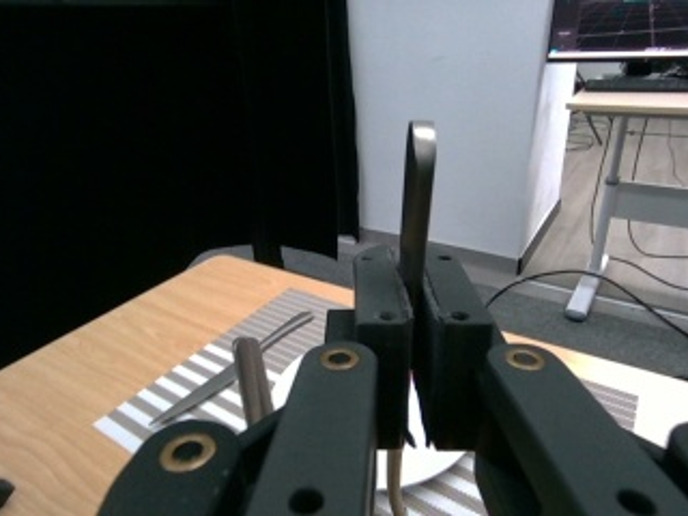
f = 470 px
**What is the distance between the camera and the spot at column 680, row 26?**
Close to 4.7 ft.

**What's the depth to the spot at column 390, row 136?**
The depth is 6.6 ft.

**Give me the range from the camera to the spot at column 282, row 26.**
Close to 4.8 ft.

